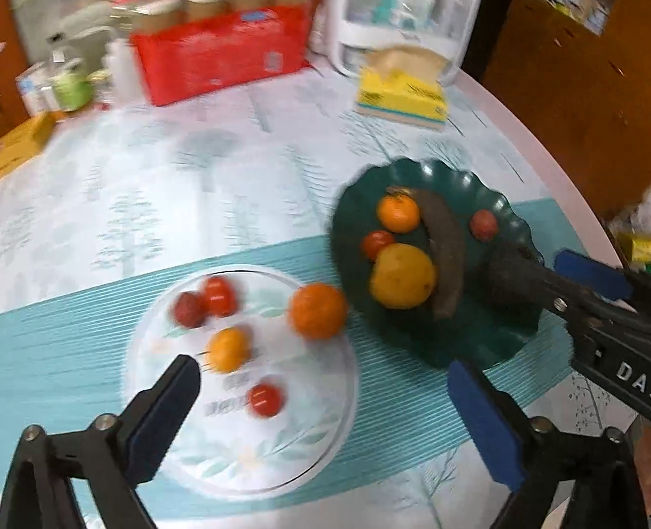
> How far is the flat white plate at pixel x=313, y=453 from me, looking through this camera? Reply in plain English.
Somewhere near 20.0 centimetres.
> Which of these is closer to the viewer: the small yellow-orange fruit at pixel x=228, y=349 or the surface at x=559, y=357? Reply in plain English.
Should be the small yellow-orange fruit at pixel x=228, y=349.
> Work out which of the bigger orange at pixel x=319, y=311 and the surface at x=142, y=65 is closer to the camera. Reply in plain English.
The bigger orange at pixel x=319, y=311 is nearer the lens.
